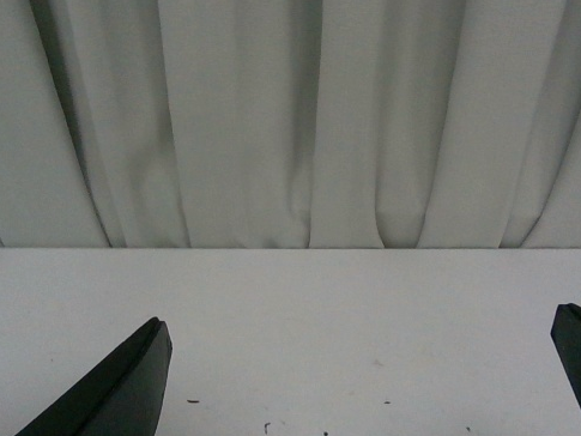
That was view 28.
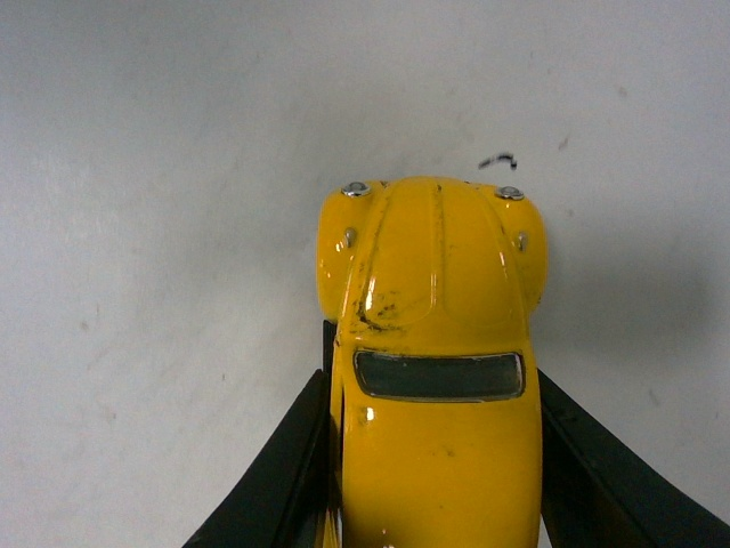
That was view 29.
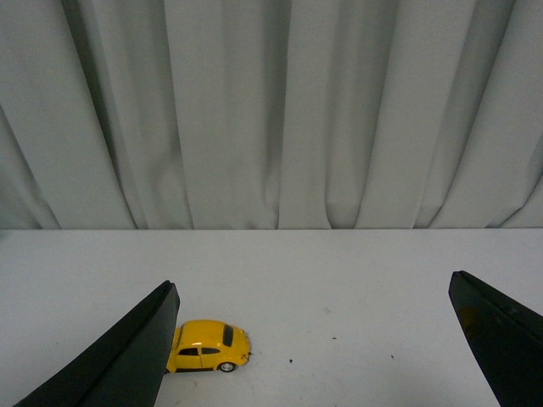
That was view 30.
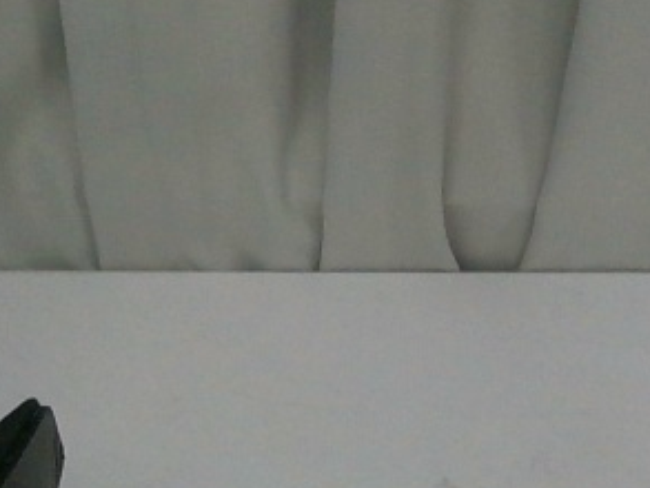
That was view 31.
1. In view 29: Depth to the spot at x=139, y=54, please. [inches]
4.1 inches.
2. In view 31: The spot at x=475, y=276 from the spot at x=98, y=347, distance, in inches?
9.5 inches.
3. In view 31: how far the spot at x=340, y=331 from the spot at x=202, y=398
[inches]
3.7 inches.
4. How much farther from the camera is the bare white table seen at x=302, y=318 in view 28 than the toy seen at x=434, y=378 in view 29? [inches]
15.8 inches.
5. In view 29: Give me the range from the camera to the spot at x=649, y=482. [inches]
2.5 inches.
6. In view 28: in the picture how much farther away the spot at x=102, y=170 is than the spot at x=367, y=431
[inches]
6.5 inches.
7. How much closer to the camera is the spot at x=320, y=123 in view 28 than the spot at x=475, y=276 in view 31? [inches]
5.0 inches.
